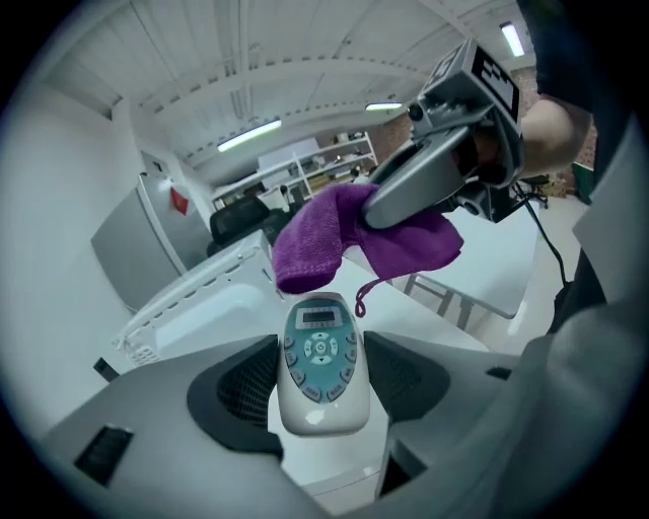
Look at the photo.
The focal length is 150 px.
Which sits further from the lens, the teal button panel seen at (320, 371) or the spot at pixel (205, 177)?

The spot at pixel (205, 177)

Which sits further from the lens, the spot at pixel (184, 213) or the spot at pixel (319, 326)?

The spot at pixel (184, 213)

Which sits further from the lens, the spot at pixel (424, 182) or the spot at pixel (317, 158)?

The spot at pixel (317, 158)

